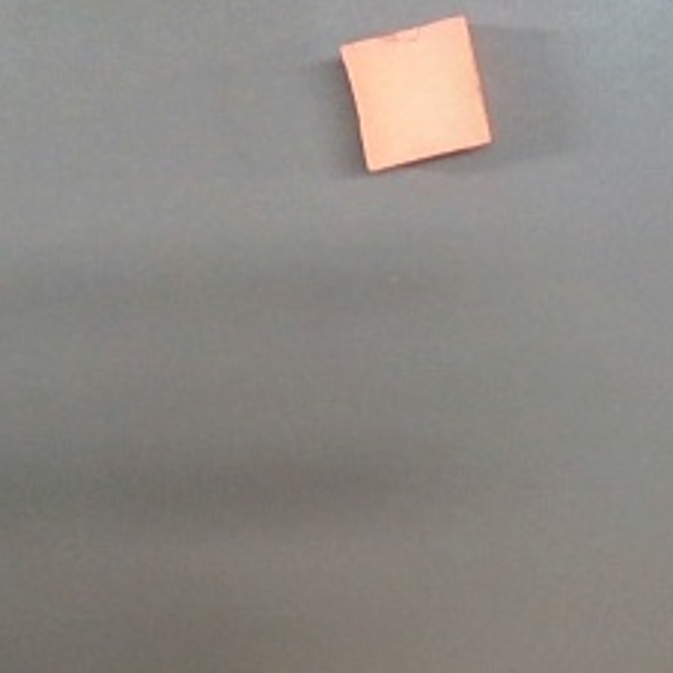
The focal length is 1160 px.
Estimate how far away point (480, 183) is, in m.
0.62
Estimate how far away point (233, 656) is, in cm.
71.5
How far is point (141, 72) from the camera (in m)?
0.61
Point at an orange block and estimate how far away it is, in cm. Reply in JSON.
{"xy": [415, 75], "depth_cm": 58.7}
